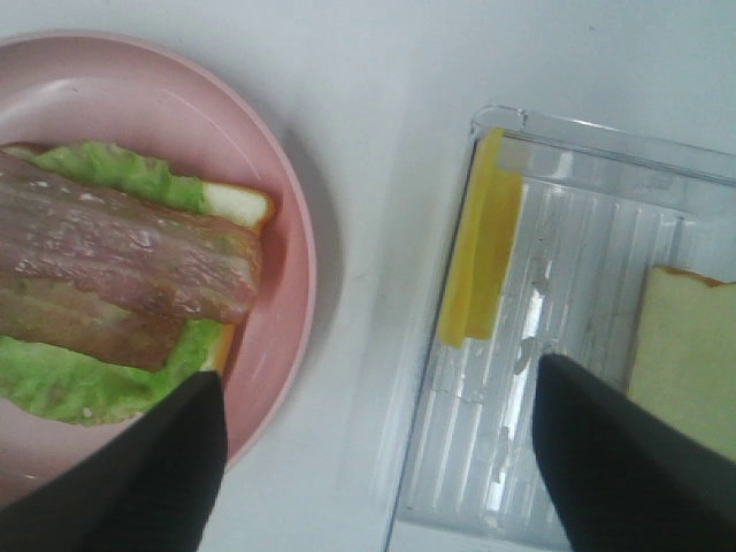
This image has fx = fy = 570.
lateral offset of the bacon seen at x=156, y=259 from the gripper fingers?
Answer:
Just about 3 inches left.
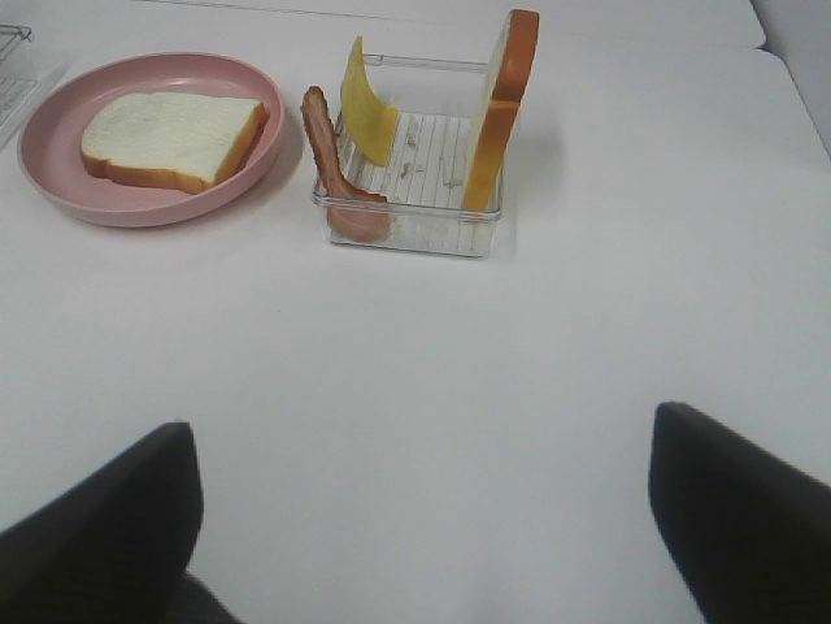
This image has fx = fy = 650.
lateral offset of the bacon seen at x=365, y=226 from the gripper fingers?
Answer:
Just about 1 inch left.
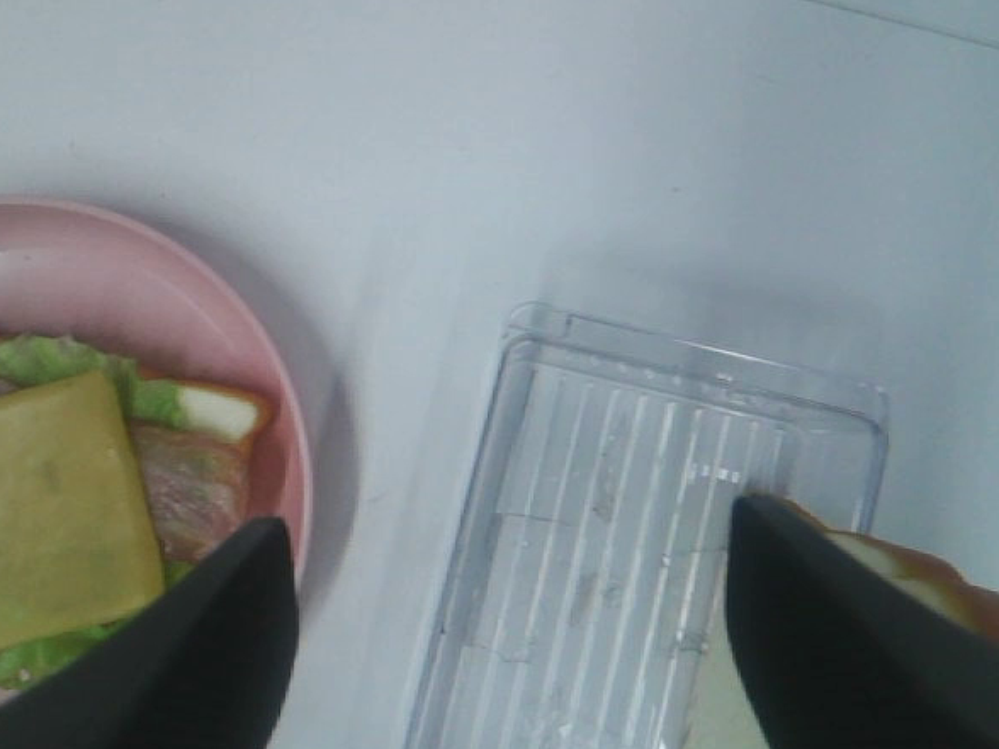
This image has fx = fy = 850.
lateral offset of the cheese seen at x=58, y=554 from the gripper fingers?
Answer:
Just about 6 inches left.
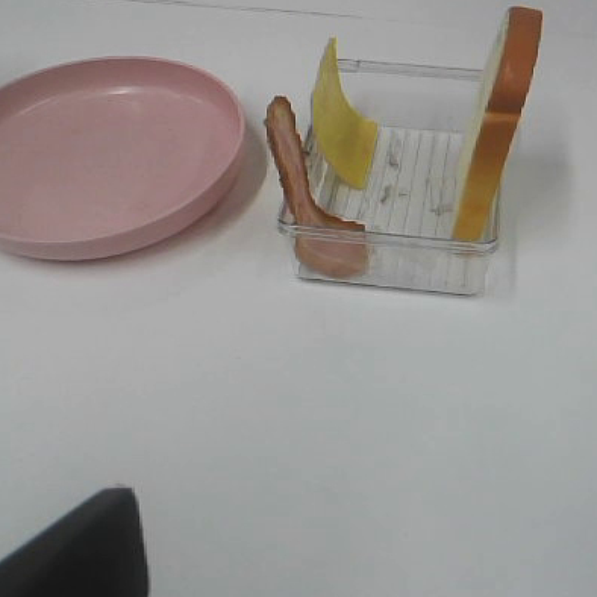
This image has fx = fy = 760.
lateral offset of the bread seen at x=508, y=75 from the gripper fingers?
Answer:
Just about 3 inches right.
